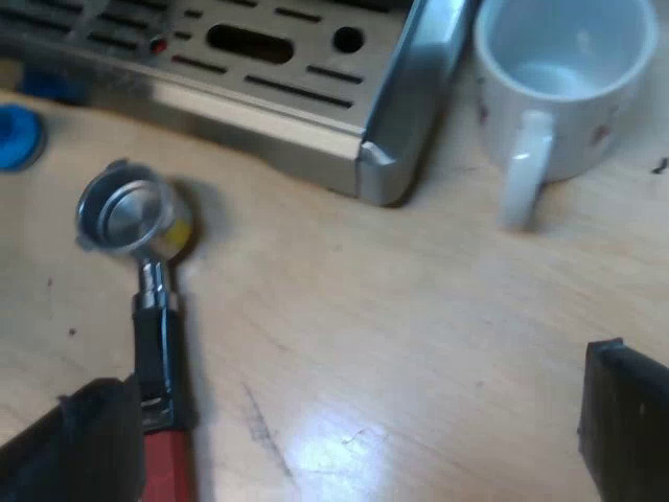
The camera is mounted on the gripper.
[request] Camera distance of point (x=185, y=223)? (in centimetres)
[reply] 38.4 centimetres
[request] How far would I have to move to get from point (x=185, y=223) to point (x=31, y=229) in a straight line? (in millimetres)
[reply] 117 millimetres
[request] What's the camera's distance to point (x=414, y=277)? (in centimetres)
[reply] 37.3 centimetres
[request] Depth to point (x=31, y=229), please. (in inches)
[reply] 16.7 inches
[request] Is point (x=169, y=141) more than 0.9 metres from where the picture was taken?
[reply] nope
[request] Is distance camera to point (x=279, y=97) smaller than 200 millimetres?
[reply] nope
